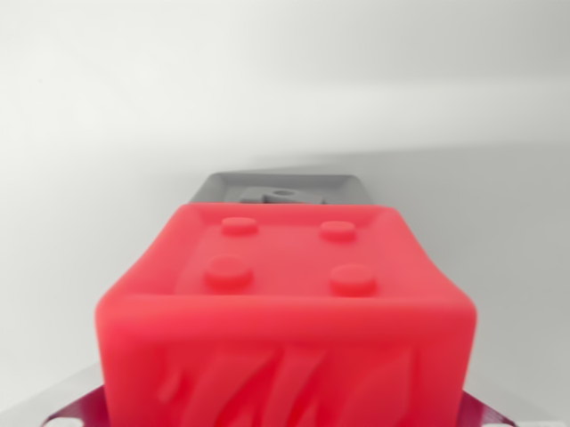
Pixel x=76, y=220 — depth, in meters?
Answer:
0.171
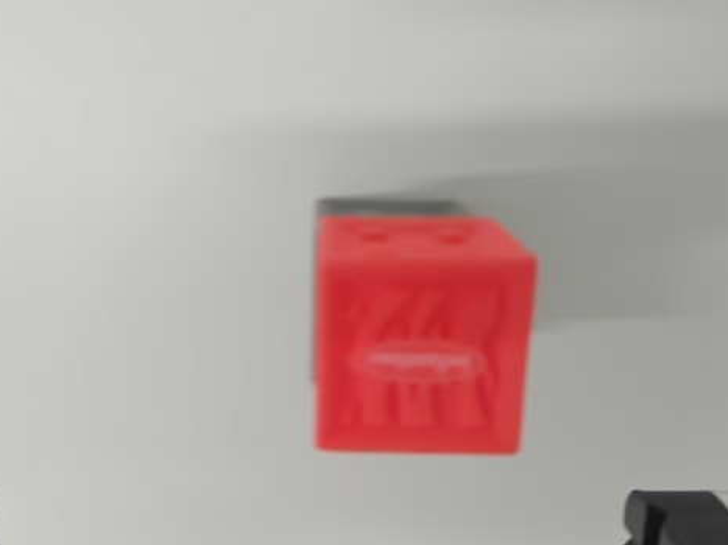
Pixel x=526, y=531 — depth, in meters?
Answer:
0.344
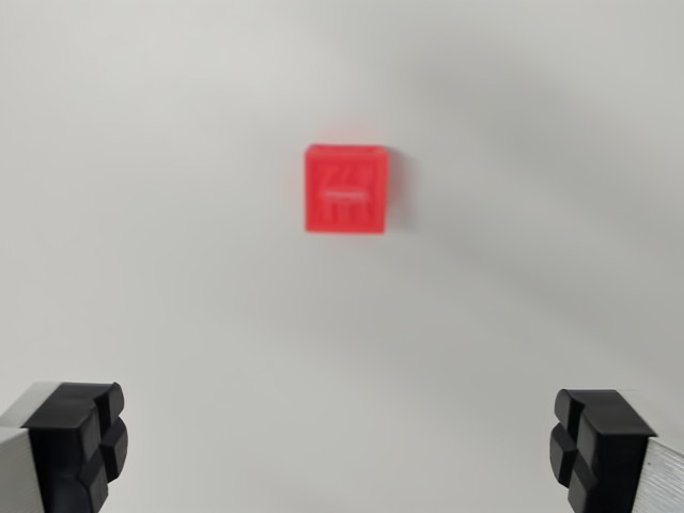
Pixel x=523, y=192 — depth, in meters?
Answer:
0.410
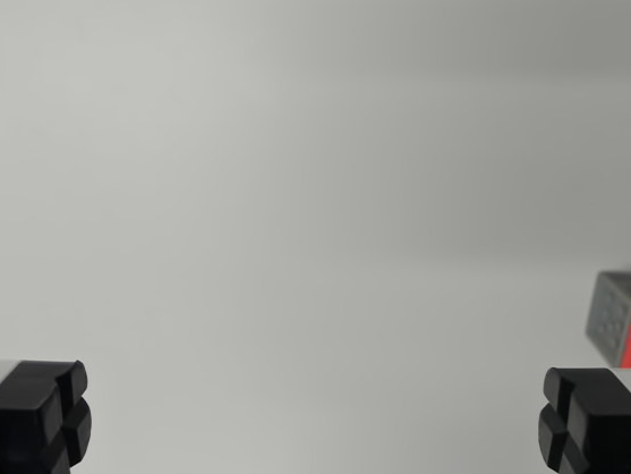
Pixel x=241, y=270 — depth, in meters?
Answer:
0.442
